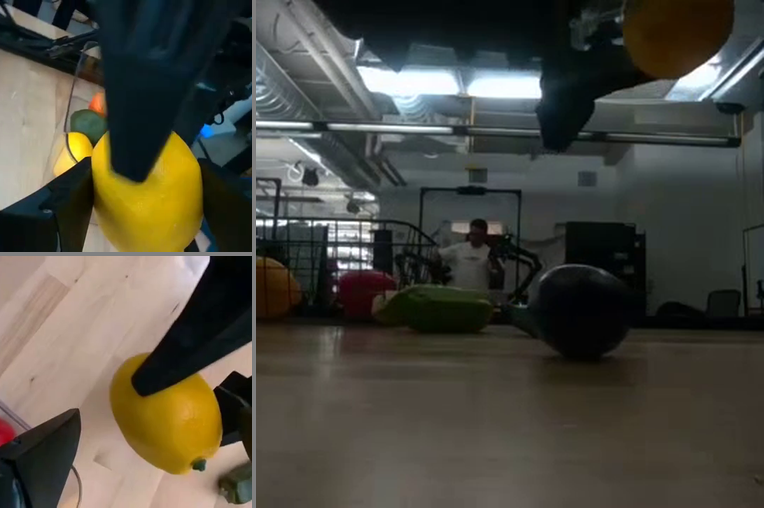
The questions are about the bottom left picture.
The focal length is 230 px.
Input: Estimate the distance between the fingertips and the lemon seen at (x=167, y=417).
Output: 1.1 cm from the fingertips.
